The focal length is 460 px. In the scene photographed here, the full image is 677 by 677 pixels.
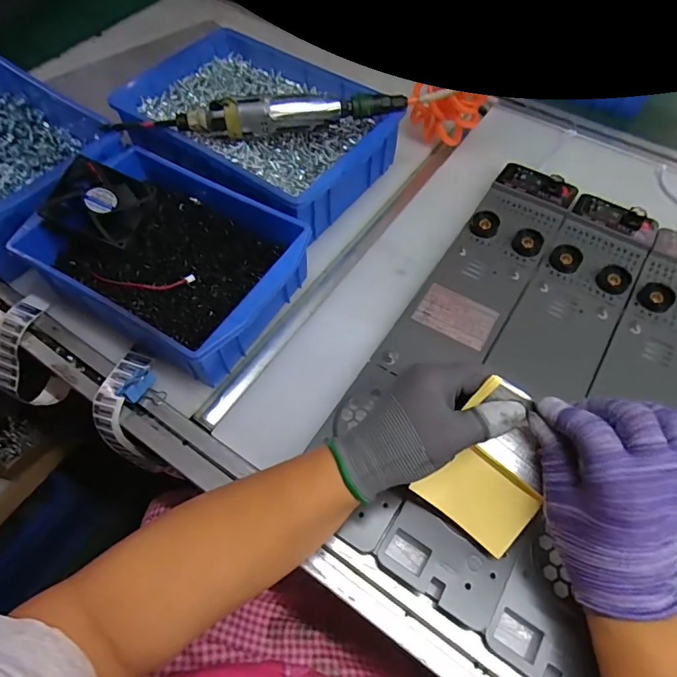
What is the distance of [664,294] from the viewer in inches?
18.06

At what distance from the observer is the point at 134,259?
0.46 metres

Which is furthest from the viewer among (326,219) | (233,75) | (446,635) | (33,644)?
(233,75)

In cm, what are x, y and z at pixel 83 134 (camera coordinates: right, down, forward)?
(-31.7, -25.4, 57.7)

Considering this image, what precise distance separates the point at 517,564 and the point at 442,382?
156 mm

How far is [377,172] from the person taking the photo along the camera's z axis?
0.57 metres

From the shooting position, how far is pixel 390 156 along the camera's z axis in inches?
22.61

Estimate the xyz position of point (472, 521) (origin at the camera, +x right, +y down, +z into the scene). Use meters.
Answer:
(0.102, 0.140, 0.352)

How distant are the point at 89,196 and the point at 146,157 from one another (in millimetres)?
92

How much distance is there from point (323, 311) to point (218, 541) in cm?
25.9

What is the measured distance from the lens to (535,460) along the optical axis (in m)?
0.34

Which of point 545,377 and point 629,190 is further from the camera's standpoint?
point 629,190

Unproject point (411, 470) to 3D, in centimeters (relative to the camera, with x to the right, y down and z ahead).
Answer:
(5.1, 9.2, 32.3)

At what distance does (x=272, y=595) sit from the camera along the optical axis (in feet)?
1.75

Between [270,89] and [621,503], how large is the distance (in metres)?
0.58

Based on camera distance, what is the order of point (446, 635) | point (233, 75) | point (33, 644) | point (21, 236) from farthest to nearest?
point (233, 75) > point (21, 236) > point (446, 635) > point (33, 644)

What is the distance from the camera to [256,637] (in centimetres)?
50.4

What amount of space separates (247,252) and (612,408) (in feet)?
1.17

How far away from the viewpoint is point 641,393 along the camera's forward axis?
0.42 metres

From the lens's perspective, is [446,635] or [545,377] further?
[545,377]

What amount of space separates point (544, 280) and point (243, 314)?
12.37 inches

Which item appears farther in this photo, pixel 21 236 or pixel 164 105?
pixel 164 105

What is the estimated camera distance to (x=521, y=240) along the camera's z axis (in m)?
0.51
